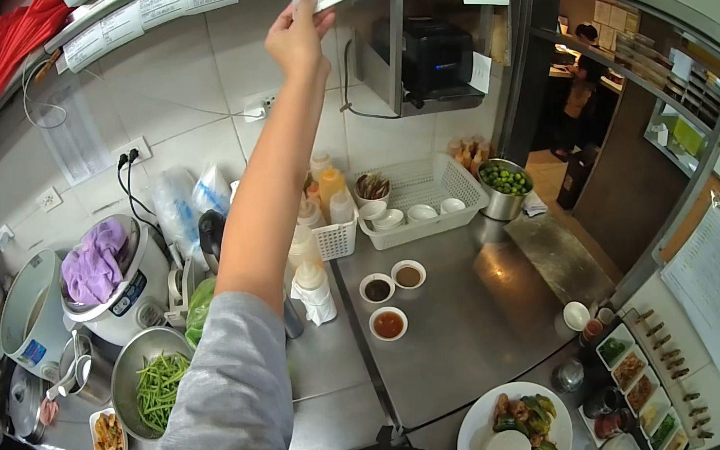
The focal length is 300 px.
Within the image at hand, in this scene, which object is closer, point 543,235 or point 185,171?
point 185,171

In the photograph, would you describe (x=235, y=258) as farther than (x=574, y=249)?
No

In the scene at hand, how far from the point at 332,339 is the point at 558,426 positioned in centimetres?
56.4

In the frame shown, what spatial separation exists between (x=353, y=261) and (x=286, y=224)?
0.555 metres

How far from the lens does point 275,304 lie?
0.303 metres

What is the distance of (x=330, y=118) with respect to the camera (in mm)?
801

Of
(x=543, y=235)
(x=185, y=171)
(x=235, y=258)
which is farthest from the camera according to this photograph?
(x=543, y=235)

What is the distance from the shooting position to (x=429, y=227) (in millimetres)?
827

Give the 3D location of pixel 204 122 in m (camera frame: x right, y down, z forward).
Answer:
(-0.407, -0.270, 0.673)

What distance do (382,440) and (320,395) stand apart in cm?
35.5

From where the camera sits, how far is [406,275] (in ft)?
2.451

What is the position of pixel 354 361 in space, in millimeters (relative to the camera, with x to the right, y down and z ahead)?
(-14, 304, 619)

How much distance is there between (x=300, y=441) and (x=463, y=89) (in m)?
0.787

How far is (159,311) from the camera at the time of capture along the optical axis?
0.623 meters

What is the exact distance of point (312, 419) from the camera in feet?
1.737

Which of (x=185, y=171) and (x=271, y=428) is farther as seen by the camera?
(x=185, y=171)

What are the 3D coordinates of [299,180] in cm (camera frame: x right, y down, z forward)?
(-6.4, -4.7, 30.9)

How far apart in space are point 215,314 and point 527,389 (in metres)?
0.604

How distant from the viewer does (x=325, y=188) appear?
0.762 metres

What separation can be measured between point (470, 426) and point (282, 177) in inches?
21.63

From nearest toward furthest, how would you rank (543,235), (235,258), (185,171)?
(235,258) < (185,171) < (543,235)

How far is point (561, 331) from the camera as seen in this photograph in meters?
0.612

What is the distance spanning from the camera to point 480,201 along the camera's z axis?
838 mm
